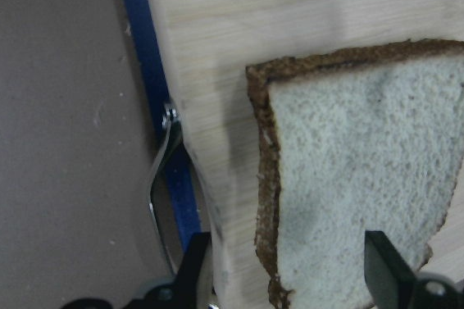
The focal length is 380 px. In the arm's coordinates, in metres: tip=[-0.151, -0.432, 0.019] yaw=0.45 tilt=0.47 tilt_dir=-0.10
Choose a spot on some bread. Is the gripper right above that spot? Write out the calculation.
Bread: at (364, 126)
Spot straight below the gripper: (287, 249)
Error right in the picture ≈ 0.032 m
Error up in the picture ≈ 0.051 m
Picture right, in the arm's axes = (cos(yaw), sin(yaw)) = (cos(0.45), sin(0.45)) = (0.900, 0.435)
Picture up, in the arm's axes = (-sin(yaw), cos(yaw)) = (-0.435, 0.900)
Move = error right × picture right + error up × picture up = 0.032 × (0.900, 0.435) + 0.051 × (-0.435, 0.900) = (0.007, 0.060) m
Goal = tip + move = (-0.151, -0.432) + (0.007, 0.060) = (-0.144, -0.372) m
Length of the move = √(0.007² + 0.060²) = 0.060 m
Lined up (within 0.02 m)? 0.060 ≥ 0.02, so no
